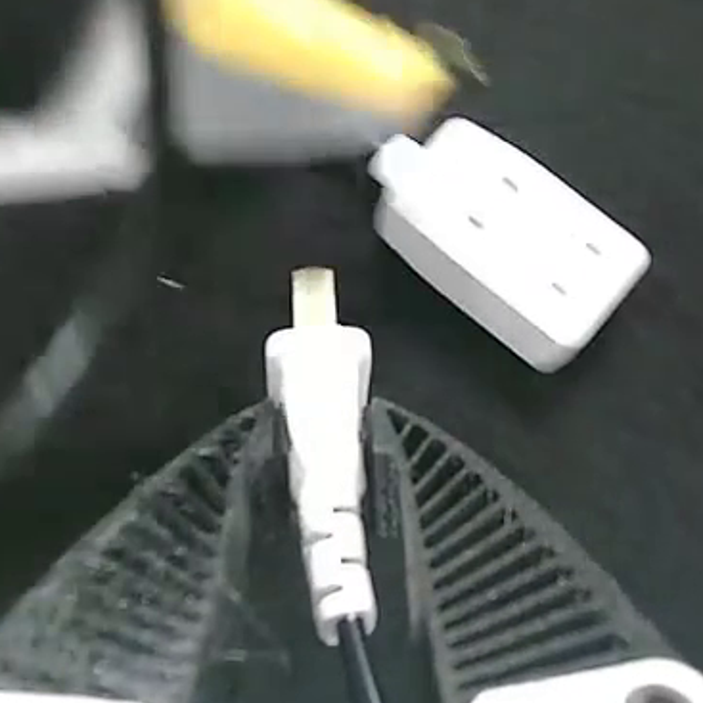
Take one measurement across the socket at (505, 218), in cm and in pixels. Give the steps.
True span ≈ 3.2 cm
Endpoints: (443, 296), (545, 169)
Apparent span = √((545 - 443)² + (296 - 169)²) = 163 px
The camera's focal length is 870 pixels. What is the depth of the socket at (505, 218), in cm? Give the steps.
Distance from the camera = focal length · true span / apparent span = 870 · 3.2 / 163 = 17.1 cm
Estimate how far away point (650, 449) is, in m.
0.175
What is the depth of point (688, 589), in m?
0.166
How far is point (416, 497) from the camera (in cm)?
10.8
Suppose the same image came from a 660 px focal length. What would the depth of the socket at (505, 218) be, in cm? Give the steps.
Distance from the camera = focal length · true span / apparent span = 660 · 3.2 / 163 = 13.0 cm
